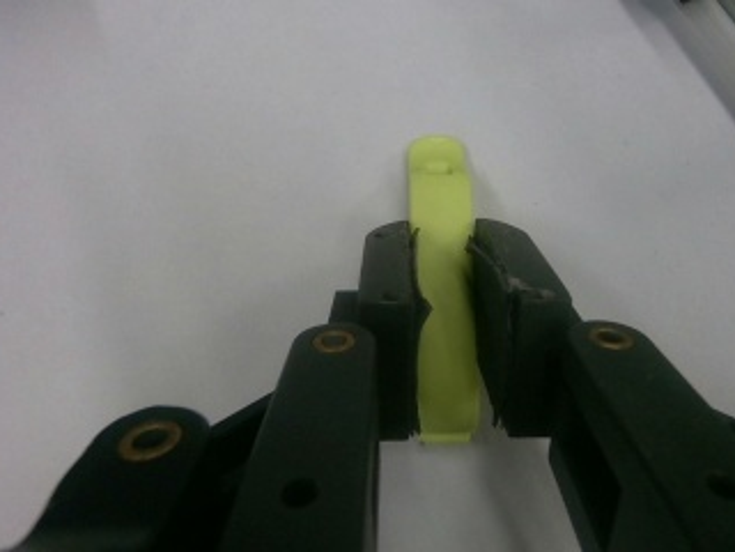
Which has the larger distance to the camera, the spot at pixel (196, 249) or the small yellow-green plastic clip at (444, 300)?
the spot at pixel (196, 249)
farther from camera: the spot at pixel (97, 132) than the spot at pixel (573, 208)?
yep
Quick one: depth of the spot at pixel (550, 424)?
0.077 meters
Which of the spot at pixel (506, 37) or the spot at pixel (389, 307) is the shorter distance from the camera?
the spot at pixel (389, 307)
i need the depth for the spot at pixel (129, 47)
0.141 meters
